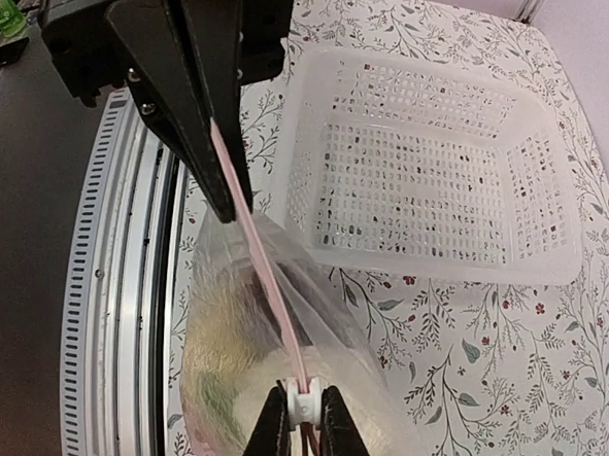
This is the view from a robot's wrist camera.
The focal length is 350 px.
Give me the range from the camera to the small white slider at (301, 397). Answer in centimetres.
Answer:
Maybe 8.6cm.
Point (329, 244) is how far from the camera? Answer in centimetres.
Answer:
Looks like 40.8cm.
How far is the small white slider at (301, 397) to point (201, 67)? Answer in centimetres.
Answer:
approx 9.8cm
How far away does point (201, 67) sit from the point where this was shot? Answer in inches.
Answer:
Depth: 3.7in.
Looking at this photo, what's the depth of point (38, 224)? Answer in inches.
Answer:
Close to 15.8in.
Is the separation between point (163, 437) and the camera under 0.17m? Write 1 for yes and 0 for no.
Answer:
0
